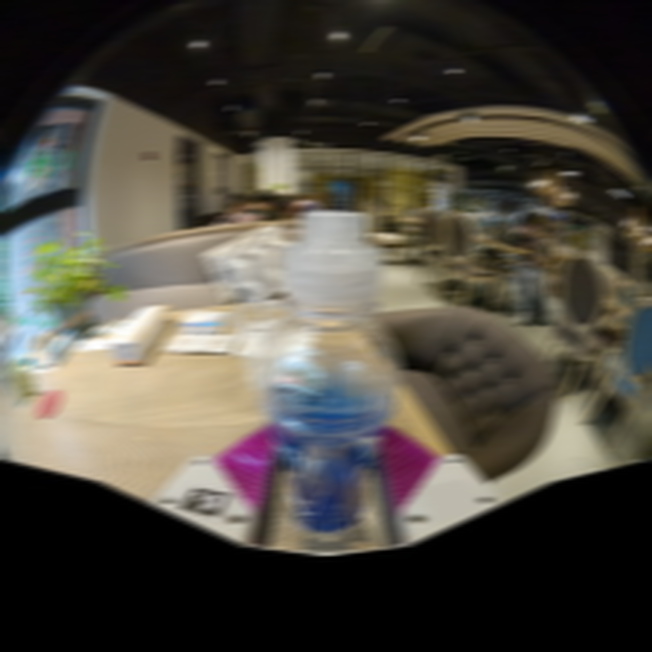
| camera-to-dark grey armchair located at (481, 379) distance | 0.60 m |
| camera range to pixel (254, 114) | 3.34 m |
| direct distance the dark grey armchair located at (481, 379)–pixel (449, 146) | 6.31 m |
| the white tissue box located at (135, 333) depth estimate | 0.37 m |
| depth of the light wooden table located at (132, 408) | 0.28 m |
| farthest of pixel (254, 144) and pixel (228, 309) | pixel (254, 144) |
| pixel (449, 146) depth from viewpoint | 4.38 m |
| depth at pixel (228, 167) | 4.83 m |
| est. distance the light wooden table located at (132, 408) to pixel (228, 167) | 6.31 m |
